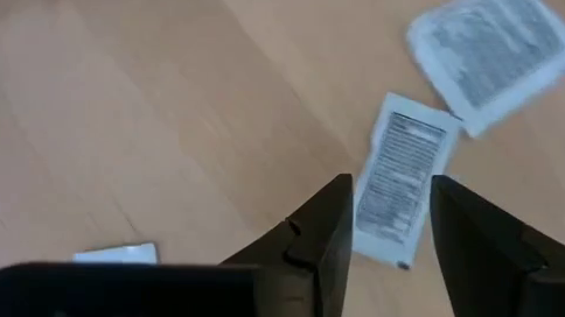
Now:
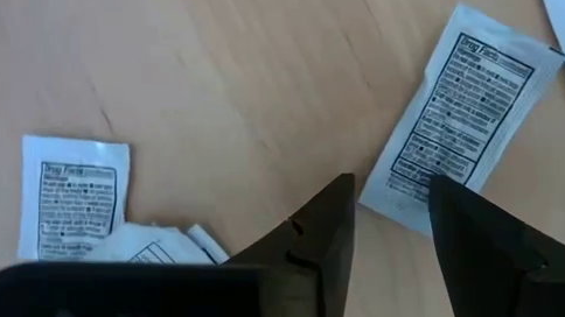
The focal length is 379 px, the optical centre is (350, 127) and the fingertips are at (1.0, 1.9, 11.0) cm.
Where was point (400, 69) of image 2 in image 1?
[341, 146]
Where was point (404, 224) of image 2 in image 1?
[373, 257]
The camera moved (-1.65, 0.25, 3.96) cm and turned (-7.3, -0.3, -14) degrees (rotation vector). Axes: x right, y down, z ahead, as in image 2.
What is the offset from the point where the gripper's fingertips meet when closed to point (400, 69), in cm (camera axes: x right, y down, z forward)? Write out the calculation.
Same point in image 1: (341, 146)
Lens distortion: small
Corrected for the turn = (341, 146) rotated by (7.3, 0.3, 14) degrees = (345, 96)
Disparity in x = 345 - 400 = -55 px
Pixels from centre = 345 - 350 = -5 px
Depth = (focal length * move right - pixels from centre * move ahead) / disparity = (379 * (-1.65) - (-5) * 3.96) / (-55) = (-625.35 - (-19.8)) / (-55) = -605.55 / (-55) = 11.0 cm
Right of the camera = (x - centre x) * depth / focal length = (400 - 350) * 11.0 / 379 = 1.5 cm
Down from the camera = (y - centre y) * depth / focal length = (69 - 127) * 11.0 / 379 = -1.7 cm
Offset = (right, down, depth) - fingertips = (1.5, -1.7, 11.0) - (1.0, 1.9, 11.0) = (0.5, -3.6, 0.0) cm
Would closing now pinch that exact spot? no
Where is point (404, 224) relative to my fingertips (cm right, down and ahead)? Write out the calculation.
Same point in image 1: (373, 257)
Lens distortion: small
Corrected for the turn = (373, 257) rotated by (7.3, 0.3, 14) degrees = (349, 207)
Disparity in x = 349 - 404 = -55 px
Pixels from centre = 349 - 350 = -1 px
Depth = (focal length * move right - pixels from centre * move ahead) / disparity = (379 * (-1.65) - (-1) * 3.96) / (-55) = (-625.35 - (-3.96)) / (-55) = -621.39 / (-55) = 11.3 cm
Right of the camera = (x - centre x) * depth / focal length = (404 - 350) * 11.3 / 379 = 1.6 cm
Down from the camera = (y - centre y) * depth / focal length = (224 - 127) * 11.3 / 379 = 2.9 cm
Offset = (right, down, depth) - fingertips = (1.6, 2.9, 11.3) - (1.0, 1.9, 11.0) = (0.6, 1.0, 0.3) cm
Would closing now pinch that exact spot? maybe
